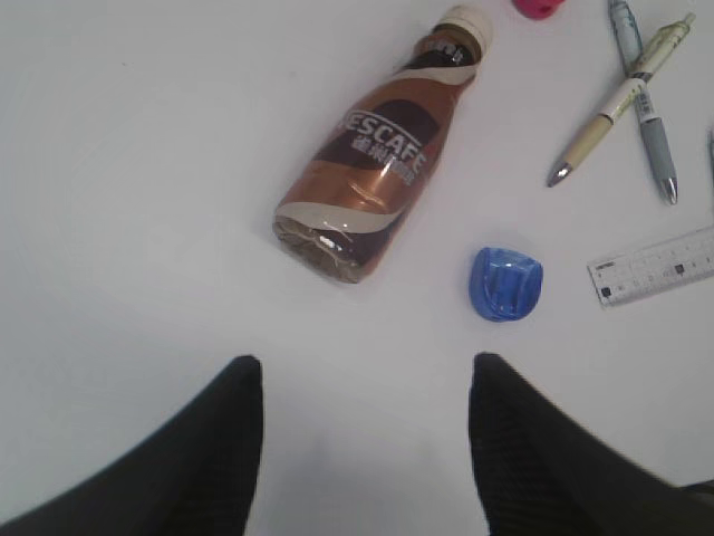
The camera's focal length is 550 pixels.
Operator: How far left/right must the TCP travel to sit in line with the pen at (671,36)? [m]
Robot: Close to 0.192 m right.
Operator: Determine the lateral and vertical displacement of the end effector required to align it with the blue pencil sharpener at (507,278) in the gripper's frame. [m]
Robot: Move the gripper 0.079 m right and 0.051 m down.
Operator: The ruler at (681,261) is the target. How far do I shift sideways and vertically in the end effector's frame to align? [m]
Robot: The in-plane displacement from the gripper axis to the ruler at (681,261) amounts to 0.198 m right and 0.058 m down.
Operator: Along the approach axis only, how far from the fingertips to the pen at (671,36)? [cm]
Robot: I'd say 27.2 cm.
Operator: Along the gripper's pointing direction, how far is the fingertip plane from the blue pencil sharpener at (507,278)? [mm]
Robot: 175 mm.
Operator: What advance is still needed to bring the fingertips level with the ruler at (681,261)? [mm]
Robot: I'd say 220 mm.
